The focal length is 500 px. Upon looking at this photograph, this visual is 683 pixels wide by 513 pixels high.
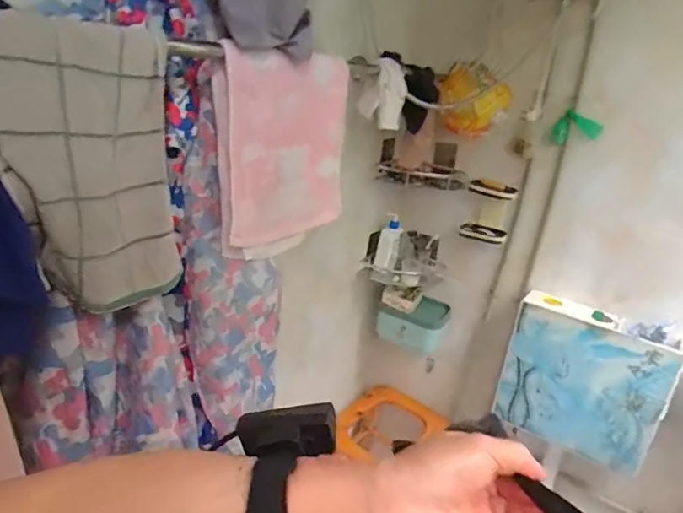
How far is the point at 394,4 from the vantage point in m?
1.011

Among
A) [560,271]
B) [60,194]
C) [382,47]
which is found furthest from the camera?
[560,271]

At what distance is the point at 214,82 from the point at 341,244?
792 millimetres

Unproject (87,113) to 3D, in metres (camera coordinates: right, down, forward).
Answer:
(-0.290, -0.163, 0.574)

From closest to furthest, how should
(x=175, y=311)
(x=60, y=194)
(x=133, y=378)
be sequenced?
(x=60, y=194), (x=133, y=378), (x=175, y=311)

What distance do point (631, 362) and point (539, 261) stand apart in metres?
0.324

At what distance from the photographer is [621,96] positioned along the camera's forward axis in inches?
42.52

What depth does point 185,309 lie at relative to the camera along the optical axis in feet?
2.608

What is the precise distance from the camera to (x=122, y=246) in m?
0.623

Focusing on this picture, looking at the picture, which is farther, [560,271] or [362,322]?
[362,322]

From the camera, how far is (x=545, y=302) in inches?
52.36

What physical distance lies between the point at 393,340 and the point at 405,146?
65.4cm

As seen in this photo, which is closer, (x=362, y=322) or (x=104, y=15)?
(x=104, y=15)

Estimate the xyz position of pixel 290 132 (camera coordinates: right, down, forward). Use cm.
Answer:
(-8.3, -20.1, 81.5)

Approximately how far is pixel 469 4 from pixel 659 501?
4.512ft

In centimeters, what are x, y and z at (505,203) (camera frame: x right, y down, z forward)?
(43.0, -13.8, 132.0)

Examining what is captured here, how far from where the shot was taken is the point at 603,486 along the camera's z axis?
147.0 cm

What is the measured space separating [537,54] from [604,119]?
21.8cm

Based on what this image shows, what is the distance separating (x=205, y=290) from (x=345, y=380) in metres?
0.984

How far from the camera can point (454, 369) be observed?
161.4 centimetres

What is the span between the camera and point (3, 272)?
56.4 centimetres

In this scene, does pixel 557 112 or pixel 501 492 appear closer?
pixel 501 492

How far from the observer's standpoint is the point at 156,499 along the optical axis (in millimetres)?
307
